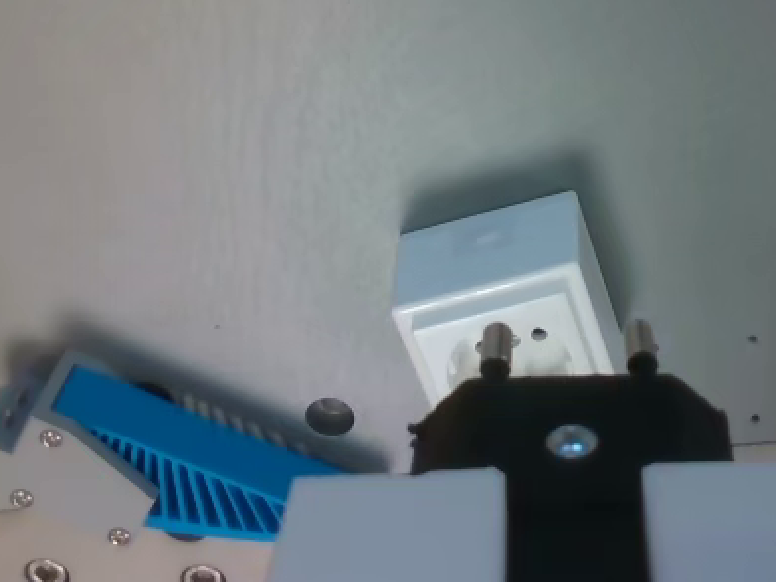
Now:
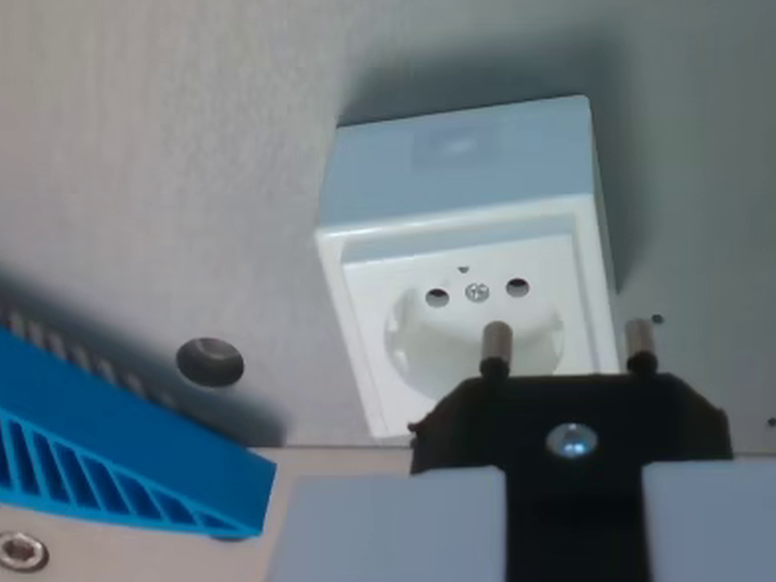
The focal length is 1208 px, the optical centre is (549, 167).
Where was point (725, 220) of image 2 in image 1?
[690, 268]
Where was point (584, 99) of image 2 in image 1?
[573, 193]
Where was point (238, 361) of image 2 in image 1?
[350, 413]
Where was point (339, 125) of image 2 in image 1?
[402, 232]
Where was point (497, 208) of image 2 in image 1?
[514, 280]
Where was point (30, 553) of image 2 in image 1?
[212, 581]
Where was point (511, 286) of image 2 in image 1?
[534, 333]
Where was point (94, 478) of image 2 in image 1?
[257, 508]
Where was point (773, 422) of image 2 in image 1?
[756, 418]
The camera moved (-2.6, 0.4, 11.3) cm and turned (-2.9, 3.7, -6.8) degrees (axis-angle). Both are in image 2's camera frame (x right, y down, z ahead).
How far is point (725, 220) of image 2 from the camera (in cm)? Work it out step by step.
Match in image 1: (690, 268)
Lens distortion: small
With the camera's turn undone = (690, 268) rotated by (2.9, -3.7, 6.8) degrees = (602, 218)
Parallax in x = 602 - 725 = -123 px
Pixels from centre = 602 - 549 = 53 px
Depth = (focal length · move right - pixels from centre · move ahead) / parallax = (1208 · (-2.6) - 53 · 11.3) / (-123) = (-3140.8 - 598.9) / (-123) = -3739.7 / (-123) = 30.4 cm
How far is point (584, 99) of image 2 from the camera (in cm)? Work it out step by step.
Match in image 1: (573, 193)
Lens distortion: small
With the camera's turn undone = (573, 193) rotated by (2.9, -3.7, 6.8) degrees = (495, 130)
Parallax in x = 495 - 584 = -89 px
Pixels from centre = 495 - 549 = -54 px
Depth = (focal length · move right - pixels from centre · move ahead) / parallax = (1208 · (-2.6) - (-54) · 11.3) / (-89) = (-3140.8 - (-610.2)) / (-89) = -2530.6 / (-89) = 28.4 cm
